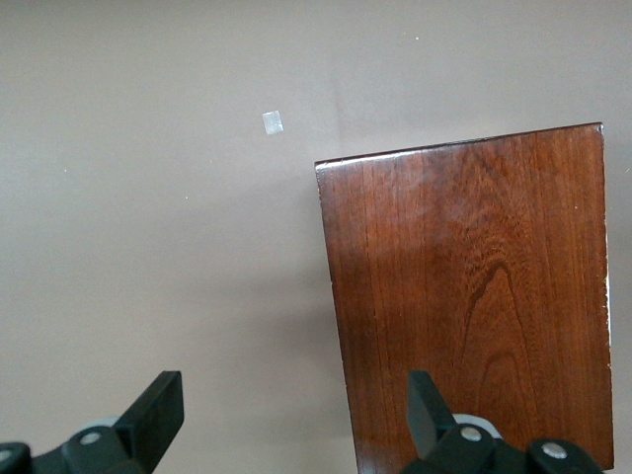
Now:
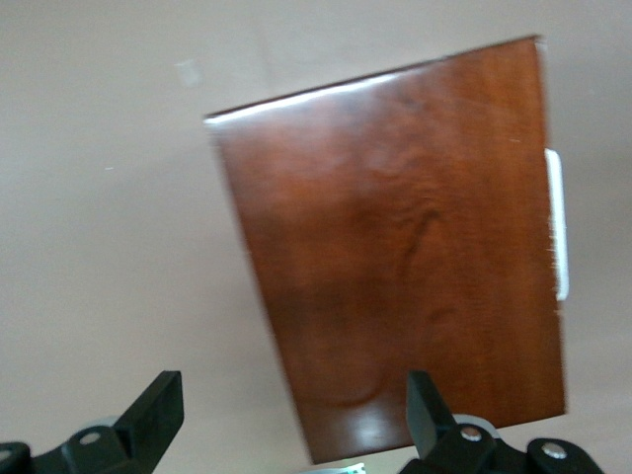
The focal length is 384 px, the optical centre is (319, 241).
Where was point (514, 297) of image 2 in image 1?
[568, 347]
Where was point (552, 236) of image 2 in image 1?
[606, 294]
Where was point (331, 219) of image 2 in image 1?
[410, 261]
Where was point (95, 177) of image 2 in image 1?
[174, 204]
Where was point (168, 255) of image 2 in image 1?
[228, 281]
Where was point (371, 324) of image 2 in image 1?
[435, 360]
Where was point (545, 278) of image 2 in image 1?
[598, 333]
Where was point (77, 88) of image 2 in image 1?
[173, 126]
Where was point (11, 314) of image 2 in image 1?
[73, 323]
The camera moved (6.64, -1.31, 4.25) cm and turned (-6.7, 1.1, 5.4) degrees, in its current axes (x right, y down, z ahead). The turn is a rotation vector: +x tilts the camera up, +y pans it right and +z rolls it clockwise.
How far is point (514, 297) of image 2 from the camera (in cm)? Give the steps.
Same point in image 1: (568, 347)
Lens distortion: small
With the camera's turn undone = (568, 347) rotated by (6.7, -1.1, -5.4) degrees = (559, 277)
Parallax in x = 559 − 514 = 45 px
Pixels from centre = 559 − 319 = 240 px
Depth = (focal length × move right − pixels from centre × move ahead) ÷ parallax = (384 × 6.64 − 240 × 4.25) ÷ 45 = (2549.76 − 1020) ÷ 45 = 1529.76 ÷ 45 = 34.0 cm
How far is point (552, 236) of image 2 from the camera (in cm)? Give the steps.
Same point in image 1: (606, 294)
Lens distortion: small
With the camera's turn undone = (606, 294) rotated by (6.7, -1.1, -5.4) degrees = (595, 222)
Parallax in x = 595 − 552 = 43 px
Pixels from centre = 595 − 319 = 276 px
Depth = (focal length × move right − pixels from centre × move ahead) ÷ parallax = (384 × 6.64 − 276 × 4.25) ÷ 43 = (2549.76 − 1173) ÷ 43 = 1376.76 ÷ 43 = 32.0 cm
